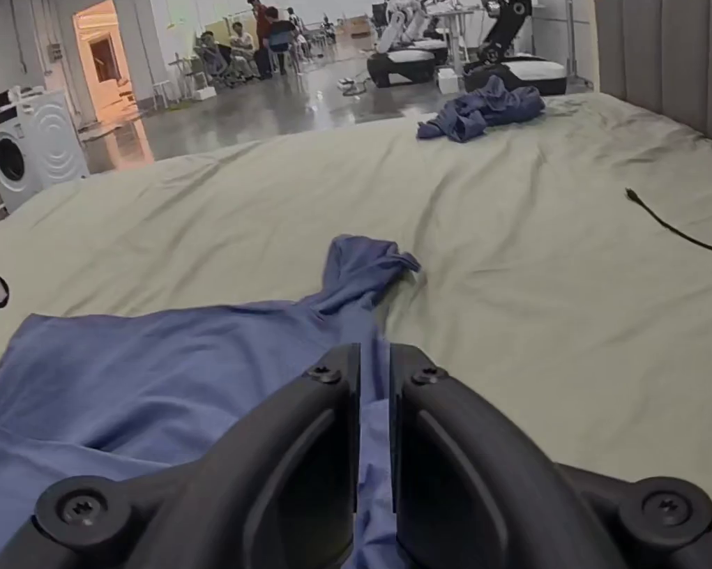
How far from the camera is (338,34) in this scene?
257.60 inches

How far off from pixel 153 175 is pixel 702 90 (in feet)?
4.566

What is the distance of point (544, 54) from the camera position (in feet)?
11.069

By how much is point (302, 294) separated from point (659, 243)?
0.441 meters

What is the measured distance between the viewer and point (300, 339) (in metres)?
0.401

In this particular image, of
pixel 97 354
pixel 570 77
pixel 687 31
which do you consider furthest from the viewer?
pixel 570 77

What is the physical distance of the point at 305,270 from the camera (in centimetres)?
50.6

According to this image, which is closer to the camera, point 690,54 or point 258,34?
point 690,54

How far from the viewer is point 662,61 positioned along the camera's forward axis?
0.634 metres

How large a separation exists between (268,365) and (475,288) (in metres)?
0.228

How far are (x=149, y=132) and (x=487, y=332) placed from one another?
5352 mm

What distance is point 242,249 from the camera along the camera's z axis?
576mm

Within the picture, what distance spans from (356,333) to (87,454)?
281 mm

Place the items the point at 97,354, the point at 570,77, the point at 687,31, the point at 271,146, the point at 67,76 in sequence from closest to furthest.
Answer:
the point at 97,354
the point at 687,31
the point at 271,146
the point at 570,77
the point at 67,76

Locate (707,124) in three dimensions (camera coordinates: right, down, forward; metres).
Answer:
(0.743, -0.283, 0.564)

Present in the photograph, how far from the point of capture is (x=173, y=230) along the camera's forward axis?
2.189 ft

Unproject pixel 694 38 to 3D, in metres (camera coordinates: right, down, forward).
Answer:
(0.713, -0.457, 0.501)

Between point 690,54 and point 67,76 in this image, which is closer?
point 690,54

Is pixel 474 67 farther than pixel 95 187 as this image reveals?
Yes

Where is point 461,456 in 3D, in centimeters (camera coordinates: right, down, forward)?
(2.0, 3.5, 7.4)

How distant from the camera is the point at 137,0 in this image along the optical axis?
5.287 m

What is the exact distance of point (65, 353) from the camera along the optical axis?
419mm

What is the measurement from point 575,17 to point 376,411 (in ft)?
12.261
